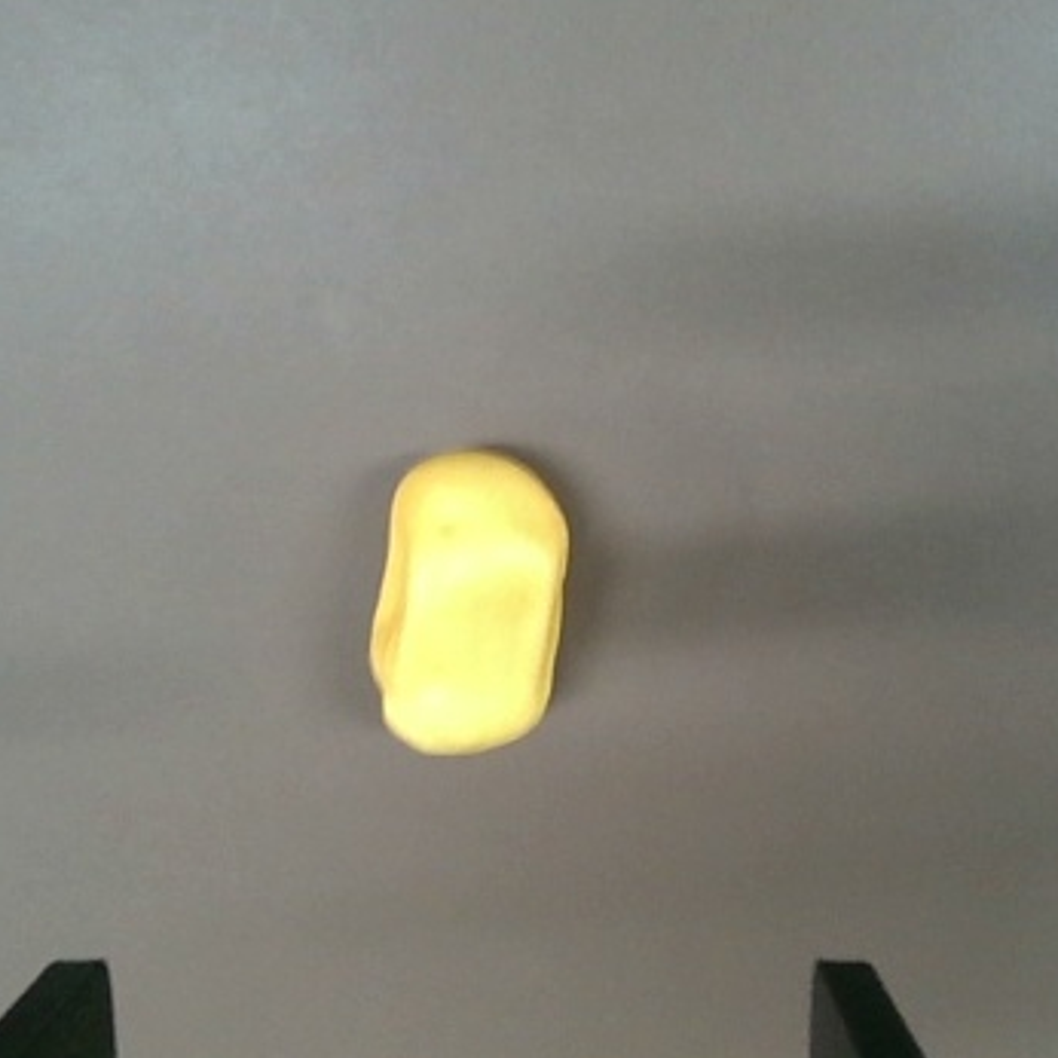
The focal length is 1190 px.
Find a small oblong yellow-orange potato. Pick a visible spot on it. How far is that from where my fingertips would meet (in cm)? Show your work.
Where the fingertips would meet: pixel (464, 1039), depth ≈ 16.4 cm
Small oblong yellow-orange potato: pixel (478, 533), depth ≈ 35.0 cm
Ahead = object depth - fingertip depth = 35.0 - 16.4 = 18.6 cm
Right of the fingertips ≈ -0.7 cm
Down from the fingertips ≈ -7.9 cm
Distance = √(ahead² + right² + down²) = √(18.6² + (-0.7)² + (-7.9)²) = 20.2 cm
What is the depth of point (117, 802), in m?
0.429
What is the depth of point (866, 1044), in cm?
12.7
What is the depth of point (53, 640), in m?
0.409
